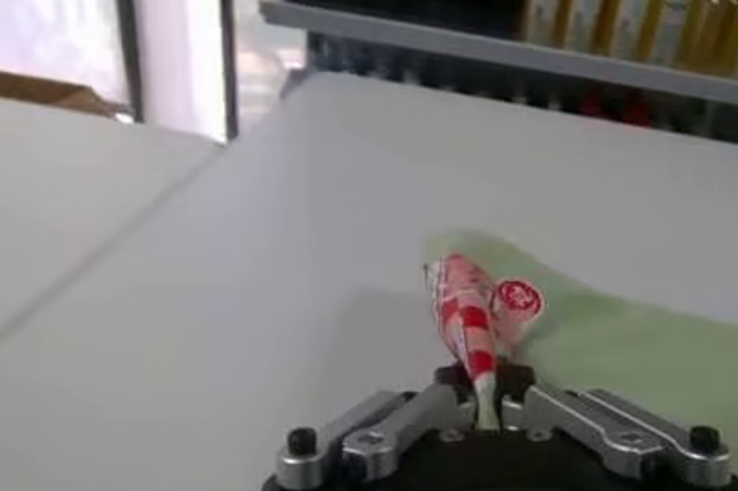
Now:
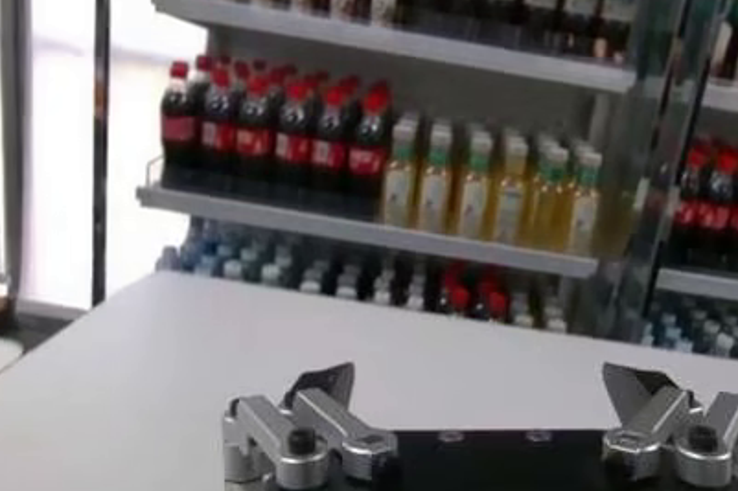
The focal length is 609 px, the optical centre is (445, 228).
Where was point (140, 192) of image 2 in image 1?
[263, 6]
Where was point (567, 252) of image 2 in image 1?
[735, 77]
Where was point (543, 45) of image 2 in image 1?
out of view
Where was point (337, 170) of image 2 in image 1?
out of view
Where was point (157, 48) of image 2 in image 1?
out of view
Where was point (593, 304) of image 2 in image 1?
out of view
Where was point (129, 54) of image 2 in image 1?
out of view
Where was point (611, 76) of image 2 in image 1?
out of view
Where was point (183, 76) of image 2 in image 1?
out of view
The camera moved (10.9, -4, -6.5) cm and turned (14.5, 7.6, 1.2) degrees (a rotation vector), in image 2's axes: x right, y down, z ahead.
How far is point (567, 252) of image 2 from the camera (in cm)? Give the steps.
Same point in image 1: (735, 77)
Lens distortion: small
Corrected for the turn = (735, 77) rotated by (-14.5, -7.6, -1.2) degrees = (633, 233)
Shift in x = 633 − 567 = 66 px
Pixels from centre = 633 − 445 = 188 px
Depth = (focal length × move right − pixels from centre × move ahead) ÷ shift = (609 × 10.9 − 188 × (-6.5)) ÷ 66 = (6638.1 − (-1222)) ÷ 66 = 7860.1 ÷ 66 = 119.1 cm
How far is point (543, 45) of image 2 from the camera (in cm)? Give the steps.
Same point in image 1: out of view, so can't triangulate
Depth ≈ 113.0 cm
